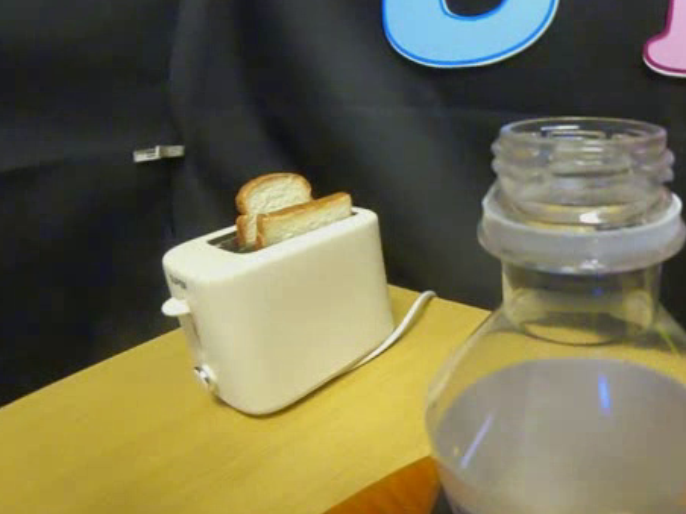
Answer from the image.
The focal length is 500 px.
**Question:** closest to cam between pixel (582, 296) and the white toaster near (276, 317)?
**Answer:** Pixel (582, 296)

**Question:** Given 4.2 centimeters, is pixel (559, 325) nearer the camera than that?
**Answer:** No

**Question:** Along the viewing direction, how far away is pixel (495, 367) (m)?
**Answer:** 0.087 meters

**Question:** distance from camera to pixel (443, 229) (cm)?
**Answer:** 69.1 centimeters

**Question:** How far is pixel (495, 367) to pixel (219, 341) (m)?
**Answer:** 0.375 meters

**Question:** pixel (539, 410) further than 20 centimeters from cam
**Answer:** No

